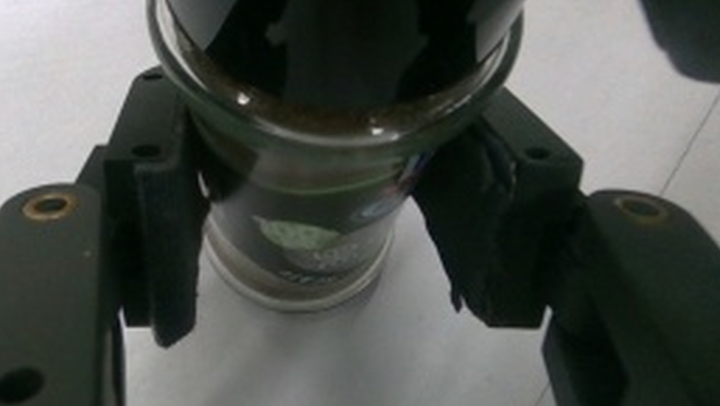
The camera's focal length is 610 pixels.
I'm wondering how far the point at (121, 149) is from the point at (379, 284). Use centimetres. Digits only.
8.4
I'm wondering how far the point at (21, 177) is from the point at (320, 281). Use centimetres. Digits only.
8.1
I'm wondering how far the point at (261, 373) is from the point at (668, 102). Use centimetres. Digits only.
12.2
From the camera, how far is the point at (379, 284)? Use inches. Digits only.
5.4
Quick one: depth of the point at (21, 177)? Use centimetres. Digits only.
13.3
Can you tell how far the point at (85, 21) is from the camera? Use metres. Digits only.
0.152
